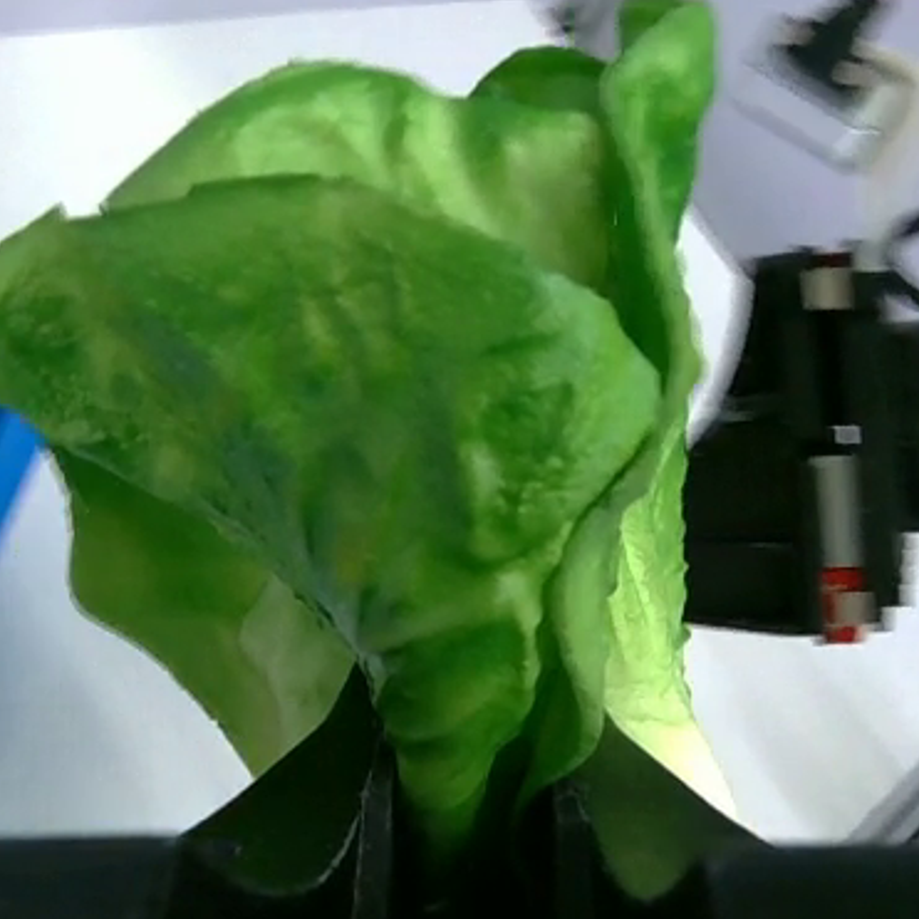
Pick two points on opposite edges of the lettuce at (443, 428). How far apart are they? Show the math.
Real size ≈ 7.0 cm
Edge pixels: (268, 77), (598, 737)
Size in the image = √((598 - 268)² + (737 - 77)²) = 738 px
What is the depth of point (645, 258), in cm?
9.8
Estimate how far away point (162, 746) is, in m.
0.454
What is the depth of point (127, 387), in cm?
8.9
